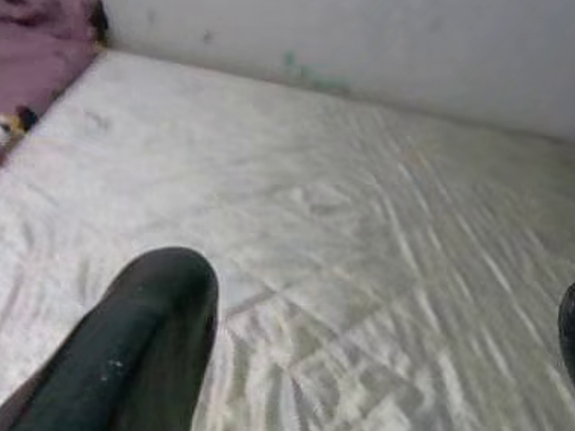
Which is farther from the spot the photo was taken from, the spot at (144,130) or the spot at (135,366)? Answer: The spot at (144,130).
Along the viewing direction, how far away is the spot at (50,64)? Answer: 112.7 centimeters.
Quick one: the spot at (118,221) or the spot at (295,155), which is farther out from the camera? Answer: The spot at (295,155).
